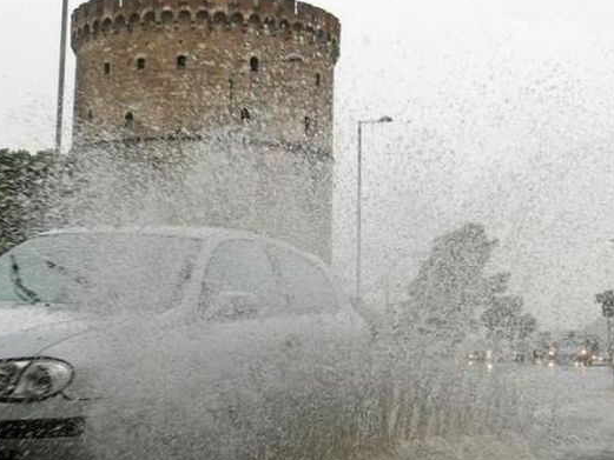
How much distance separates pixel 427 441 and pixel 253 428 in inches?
86.3

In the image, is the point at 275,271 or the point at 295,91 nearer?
the point at 275,271

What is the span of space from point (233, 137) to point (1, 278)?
38965 mm

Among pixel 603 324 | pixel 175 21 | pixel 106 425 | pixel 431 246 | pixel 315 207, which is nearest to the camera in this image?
pixel 106 425

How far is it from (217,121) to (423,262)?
4217 cm

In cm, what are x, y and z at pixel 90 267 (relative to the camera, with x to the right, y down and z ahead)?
(-109, 19, 597)

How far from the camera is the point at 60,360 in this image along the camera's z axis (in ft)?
15.4

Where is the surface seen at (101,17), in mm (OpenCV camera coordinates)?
(-8805, -9158, 50683)

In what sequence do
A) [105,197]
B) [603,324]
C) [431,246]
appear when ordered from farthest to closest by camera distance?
[603,324]
[105,197]
[431,246]

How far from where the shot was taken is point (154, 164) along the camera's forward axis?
48308 mm

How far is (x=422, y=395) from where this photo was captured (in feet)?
25.7

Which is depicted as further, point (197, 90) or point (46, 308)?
point (197, 90)

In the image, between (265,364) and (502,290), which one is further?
(502,290)

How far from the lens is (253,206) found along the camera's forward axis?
31.6 feet

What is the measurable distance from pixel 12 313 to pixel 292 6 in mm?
46492

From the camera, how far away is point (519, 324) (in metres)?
10.5

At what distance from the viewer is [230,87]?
52.3m

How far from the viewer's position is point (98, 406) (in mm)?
4741

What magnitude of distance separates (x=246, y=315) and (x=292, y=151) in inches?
1752

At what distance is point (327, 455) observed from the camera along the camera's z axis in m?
6.69

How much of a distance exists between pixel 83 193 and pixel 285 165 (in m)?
4.95

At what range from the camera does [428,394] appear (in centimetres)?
790

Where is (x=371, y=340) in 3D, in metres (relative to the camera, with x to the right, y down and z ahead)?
(0.39, 0.68, 7.44)
